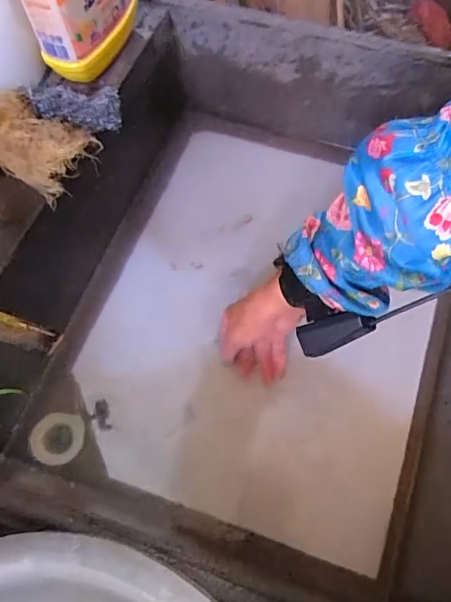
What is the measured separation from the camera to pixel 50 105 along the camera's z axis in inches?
20.01

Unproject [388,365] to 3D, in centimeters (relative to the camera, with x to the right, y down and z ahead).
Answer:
(18.6, 7.5, 54.4)

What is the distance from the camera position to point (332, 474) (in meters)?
0.523

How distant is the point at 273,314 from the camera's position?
0.480 m

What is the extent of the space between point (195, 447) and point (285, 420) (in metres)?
0.106

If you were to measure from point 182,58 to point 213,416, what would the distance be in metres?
0.474

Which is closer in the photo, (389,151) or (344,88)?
(389,151)

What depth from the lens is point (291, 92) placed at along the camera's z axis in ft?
2.166

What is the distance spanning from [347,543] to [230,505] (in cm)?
12.6

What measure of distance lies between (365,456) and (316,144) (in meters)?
0.434

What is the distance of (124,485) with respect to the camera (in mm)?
529

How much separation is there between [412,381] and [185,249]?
12.70 inches

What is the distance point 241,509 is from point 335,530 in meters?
0.100

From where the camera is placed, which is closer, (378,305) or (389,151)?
(389,151)

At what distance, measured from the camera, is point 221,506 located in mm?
518

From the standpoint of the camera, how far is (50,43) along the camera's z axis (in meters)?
0.514

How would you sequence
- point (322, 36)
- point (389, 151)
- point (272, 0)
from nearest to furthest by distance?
point (389, 151) → point (322, 36) → point (272, 0)

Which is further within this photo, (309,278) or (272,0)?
(272,0)

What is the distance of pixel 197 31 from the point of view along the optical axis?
63.9cm

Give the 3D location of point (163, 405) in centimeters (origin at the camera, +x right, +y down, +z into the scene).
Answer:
(-7.0, 12.2, 57.1)

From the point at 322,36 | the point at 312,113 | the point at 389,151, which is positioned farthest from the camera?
the point at 312,113

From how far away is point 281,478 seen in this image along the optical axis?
530mm

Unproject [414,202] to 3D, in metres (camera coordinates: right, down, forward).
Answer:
(0.128, -0.066, 0.324)
